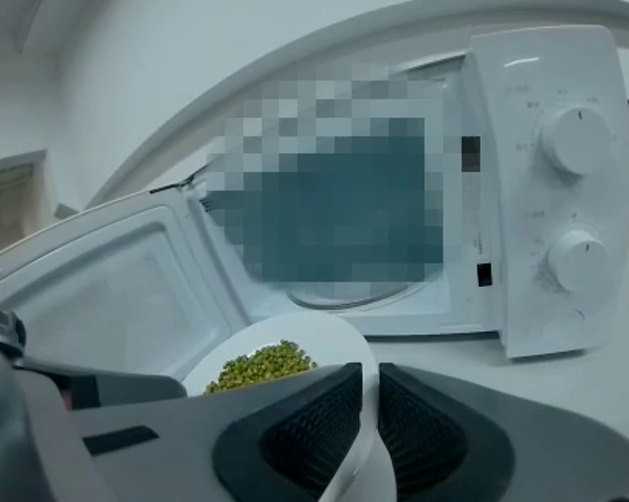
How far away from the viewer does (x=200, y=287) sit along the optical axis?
308mm

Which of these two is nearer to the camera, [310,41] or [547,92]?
[547,92]

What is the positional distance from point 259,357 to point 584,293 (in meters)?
0.24

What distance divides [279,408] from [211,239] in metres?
0.29

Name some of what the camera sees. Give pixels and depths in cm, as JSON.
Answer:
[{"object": "beans", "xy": [259, 366], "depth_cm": 15.6}]

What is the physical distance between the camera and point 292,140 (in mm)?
202

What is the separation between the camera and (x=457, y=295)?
180mm

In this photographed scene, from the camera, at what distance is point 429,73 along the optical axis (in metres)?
0.13

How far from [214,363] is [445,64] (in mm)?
273

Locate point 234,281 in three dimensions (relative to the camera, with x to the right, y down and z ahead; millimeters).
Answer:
(-115, 43, 339)

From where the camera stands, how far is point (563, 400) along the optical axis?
0.09 m

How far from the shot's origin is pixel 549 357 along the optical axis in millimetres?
129

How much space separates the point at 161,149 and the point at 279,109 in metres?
1.51

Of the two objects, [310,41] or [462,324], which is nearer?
[462,324]

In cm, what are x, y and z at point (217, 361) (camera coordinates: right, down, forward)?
(-7.6, 8.2, 17.0)

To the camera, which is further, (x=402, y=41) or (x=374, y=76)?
(x=402, y=41)

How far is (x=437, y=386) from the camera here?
7.7 centimetres

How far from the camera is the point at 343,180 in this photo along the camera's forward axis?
20.9 cm
